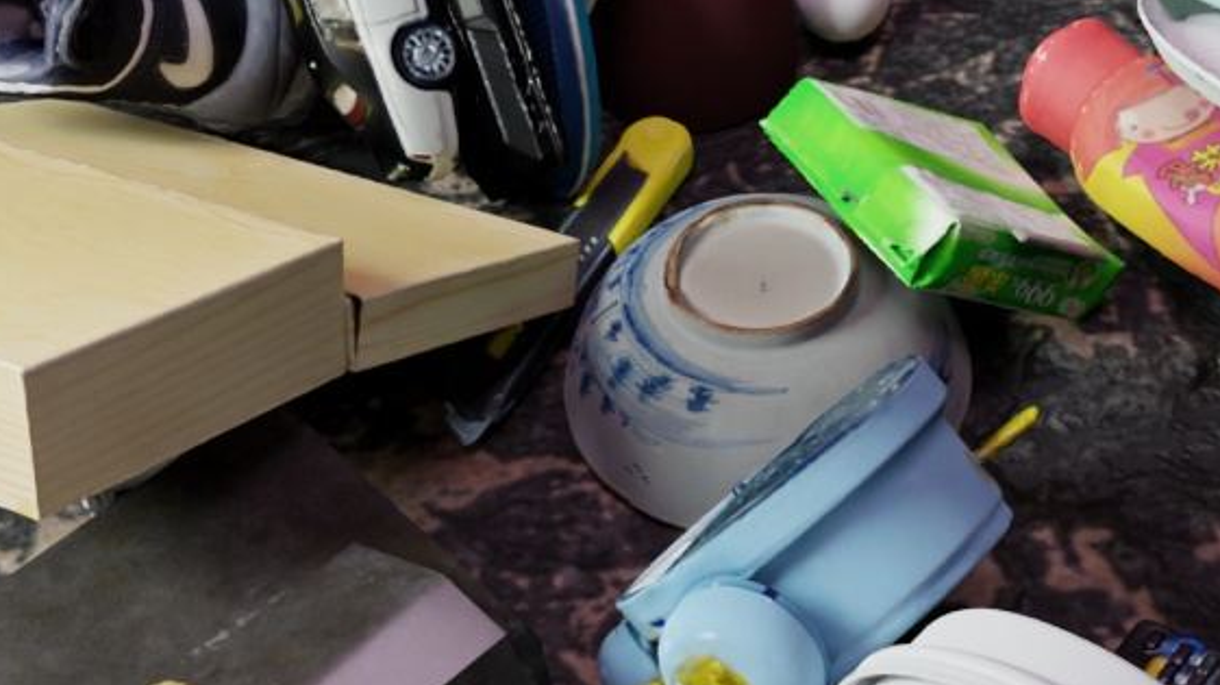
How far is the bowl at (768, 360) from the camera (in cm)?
68.9
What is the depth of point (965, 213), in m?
0.687
